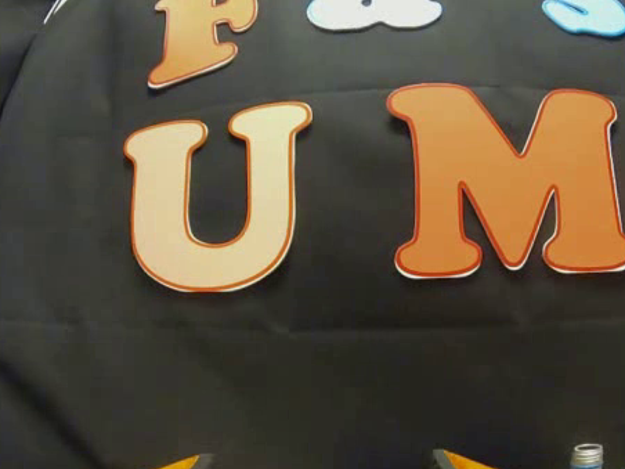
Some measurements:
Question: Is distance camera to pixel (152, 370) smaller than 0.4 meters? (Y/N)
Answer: N.

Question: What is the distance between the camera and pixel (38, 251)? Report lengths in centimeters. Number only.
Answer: 66.7

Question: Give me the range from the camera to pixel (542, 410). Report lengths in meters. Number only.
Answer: 0.526

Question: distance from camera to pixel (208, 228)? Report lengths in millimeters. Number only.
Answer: 660

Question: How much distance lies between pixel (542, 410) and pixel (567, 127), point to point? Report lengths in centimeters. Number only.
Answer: 47.3

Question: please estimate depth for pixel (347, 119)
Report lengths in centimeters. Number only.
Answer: 64.3

